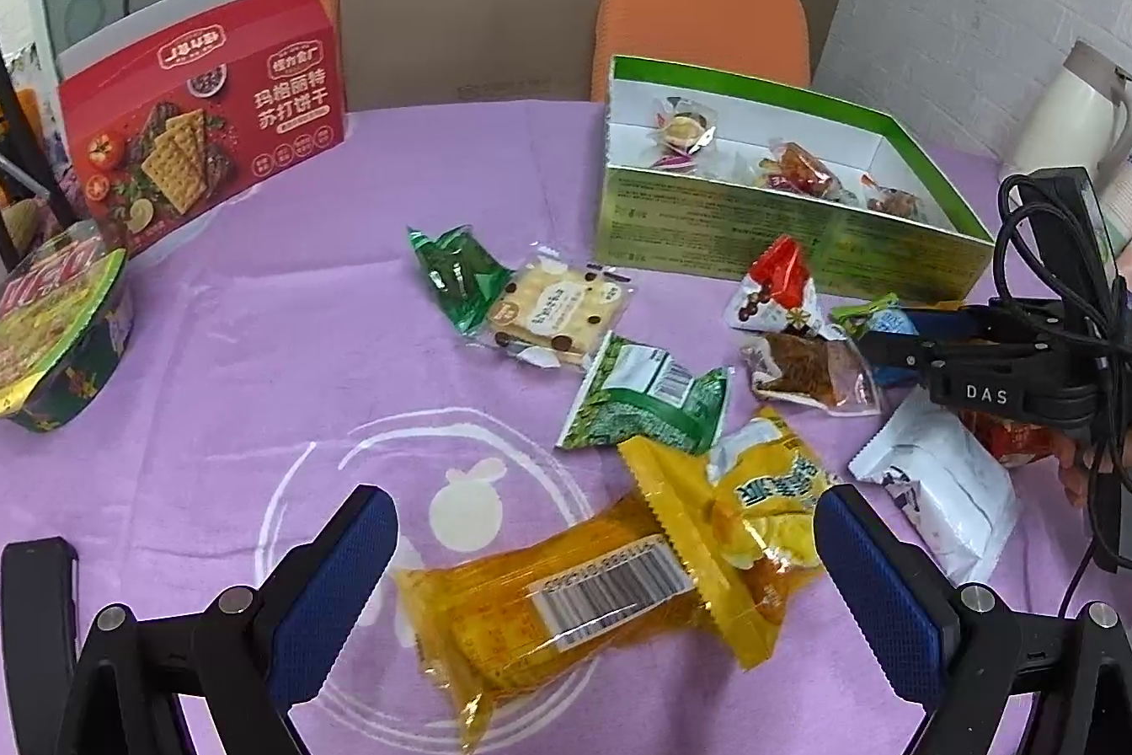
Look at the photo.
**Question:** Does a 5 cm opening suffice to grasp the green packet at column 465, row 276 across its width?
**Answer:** yep

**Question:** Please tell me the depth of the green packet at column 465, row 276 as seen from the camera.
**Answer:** 10.3 in

